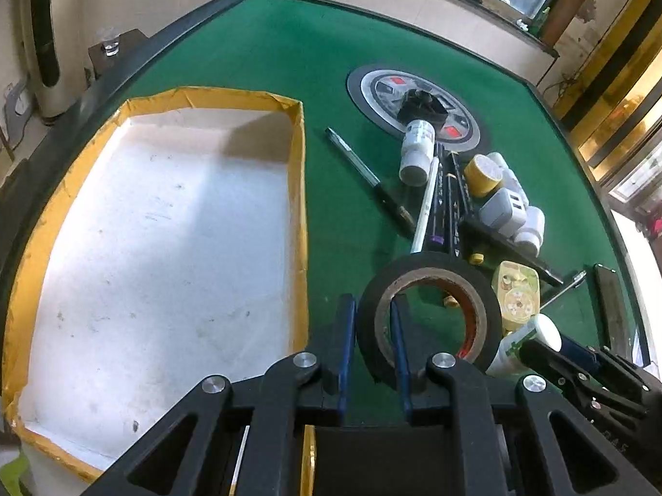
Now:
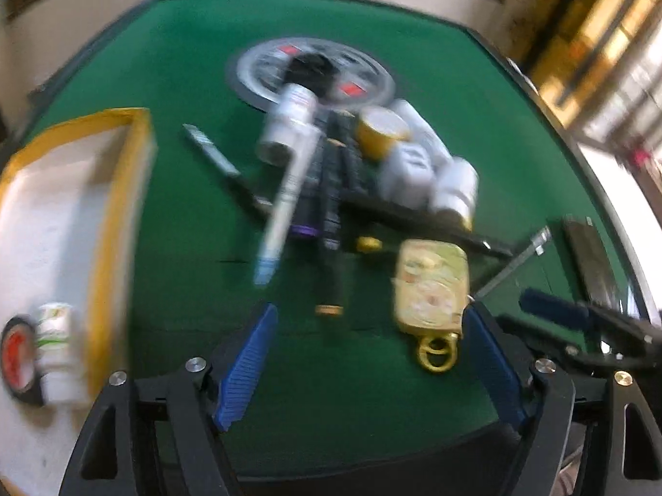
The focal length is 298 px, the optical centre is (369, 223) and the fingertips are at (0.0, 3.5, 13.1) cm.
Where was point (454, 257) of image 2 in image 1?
[531, 277]
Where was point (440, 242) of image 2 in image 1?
[523, 265]
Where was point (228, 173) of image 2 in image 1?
[373, 181]
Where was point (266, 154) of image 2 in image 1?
[410, 175]
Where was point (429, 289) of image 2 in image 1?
[517, 296]
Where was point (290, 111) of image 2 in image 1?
[425, 143]
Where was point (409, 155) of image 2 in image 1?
[512, 199]
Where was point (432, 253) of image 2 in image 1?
[518, 271]
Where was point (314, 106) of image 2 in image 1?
[434, 141]
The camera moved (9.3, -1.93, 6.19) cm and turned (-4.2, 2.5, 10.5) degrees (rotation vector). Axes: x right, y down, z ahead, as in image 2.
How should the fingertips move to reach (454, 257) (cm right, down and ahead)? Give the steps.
Match in image 1: (531, 277)
Lens distortion: too large to triangulate
Depth by eye ≈ 19.9 cm
Right of the camera ≈ 5.8 cm
Down from the camera ≈ 2.4 cm
Offset = (right, down, depth) - fingertips = (5.8, 2.4, 19.9) - (0.0, 3.5, 13.1) = (5.8, -1.1, 6.8) cm
Would closing now pinch that exact spot? no
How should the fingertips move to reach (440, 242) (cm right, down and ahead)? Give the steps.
Match in image 1: (523, 265)
Lens distortion: too large to triangulate
Depth by eye ≈ 21.0 cm
Right of the camera = (x - centre x) · depth / focal length = (440 - 369) · 21.0 / 298 = 5.0 cm
Down from the camera = (y - centre y) · depth / focal length = (242 - 223) · 21.0 / 298 = 1.3 cm
Offset = (right, down, depth) - fingertips = (5.0, 1.3, 21.0) - (0.0, 3.5, 13.1) = (5.0, -2.2, 7.9) cm
Would closing now pinch that exact spot? no
